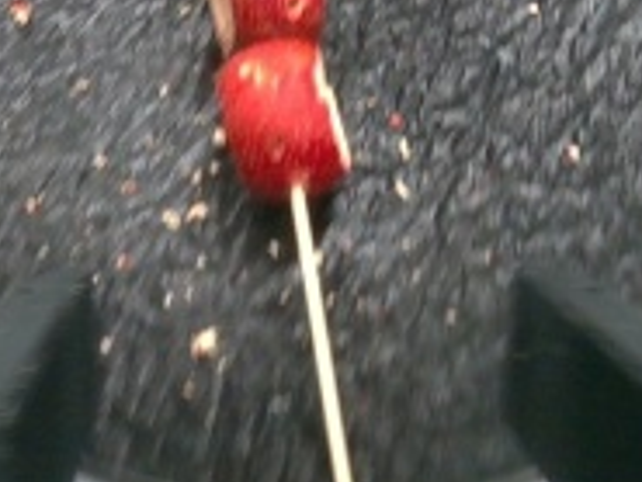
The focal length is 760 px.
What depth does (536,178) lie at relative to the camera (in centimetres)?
17.2

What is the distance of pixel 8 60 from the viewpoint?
6.39 inches

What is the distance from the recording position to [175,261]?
147 millimetres

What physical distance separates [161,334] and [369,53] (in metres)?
0.09

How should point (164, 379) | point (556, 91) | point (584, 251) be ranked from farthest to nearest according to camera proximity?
1. point (556, 91)
2. point (584, 251)
3. point (164, 379)

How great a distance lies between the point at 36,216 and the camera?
0.475 feet

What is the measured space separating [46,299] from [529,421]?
61 mm

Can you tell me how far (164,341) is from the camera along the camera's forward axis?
0.14 m

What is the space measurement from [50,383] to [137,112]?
0.10 meters

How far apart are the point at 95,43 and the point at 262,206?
5.7 cm

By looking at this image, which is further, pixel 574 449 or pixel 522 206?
pixel 522 206

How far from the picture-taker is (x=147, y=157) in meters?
0.16

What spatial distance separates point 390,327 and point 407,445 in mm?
26

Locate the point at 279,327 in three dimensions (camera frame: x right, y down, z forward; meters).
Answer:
(-0.008, 0.017, 0.144)

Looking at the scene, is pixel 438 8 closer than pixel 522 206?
No

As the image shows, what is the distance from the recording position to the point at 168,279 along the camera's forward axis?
0.14 m

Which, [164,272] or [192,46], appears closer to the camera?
[164,272]

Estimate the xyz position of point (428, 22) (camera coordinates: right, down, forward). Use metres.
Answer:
(0.025, -0.053, 0.192)

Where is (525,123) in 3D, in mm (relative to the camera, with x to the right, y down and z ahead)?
(45, -26, 179)

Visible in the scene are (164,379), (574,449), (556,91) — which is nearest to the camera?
(574,449)

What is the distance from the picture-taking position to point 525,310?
98 millimetres

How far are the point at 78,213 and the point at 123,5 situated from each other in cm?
5.9

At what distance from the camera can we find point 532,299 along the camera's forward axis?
0.316 ft
